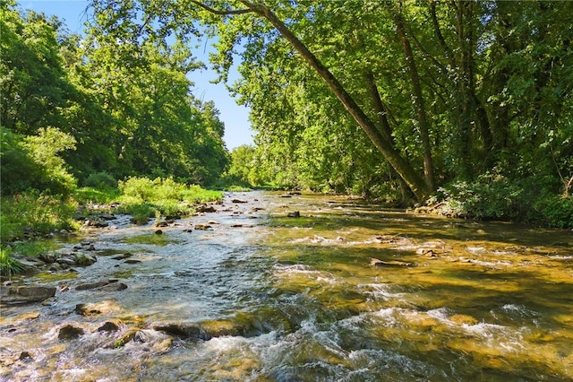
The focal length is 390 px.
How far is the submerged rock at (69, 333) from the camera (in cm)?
450.8
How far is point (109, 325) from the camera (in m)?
4.684
